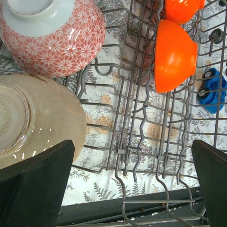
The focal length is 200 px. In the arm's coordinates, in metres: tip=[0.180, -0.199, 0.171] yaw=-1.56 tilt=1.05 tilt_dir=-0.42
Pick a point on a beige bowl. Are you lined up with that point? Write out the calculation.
Beige bowl: at (15, 122)
Where the gripper would land if it went straight down: (86, 135)
Offset right in the image ≈ -0.069 m
Offset up in the image ≈ 0.014 m
Image right, in the arm's axes = (cos(yaw), sin(yaw)) = (cos(-1.56), sin(-1.56)) = (0.011, -1.000)
Image up, in the arm's axes = (-sin(yaw), cos(yaw)) = (1.000, 0.011)
Move = offset right × image right + offset up × image up = -0.069 × (0.011, -1.000) + 0.014 × (1.000, 0.011) = (0.013, 0.069) m
Target = tip + move = (0.180, -0.199) + (0.013, 0.069) = (0.193, -0.130) m
Length of the move = √(0.013² + 0.069²) = 0.070 m
Lined up (within 0.02 m)? 0.070 ≥ 0.02, so no
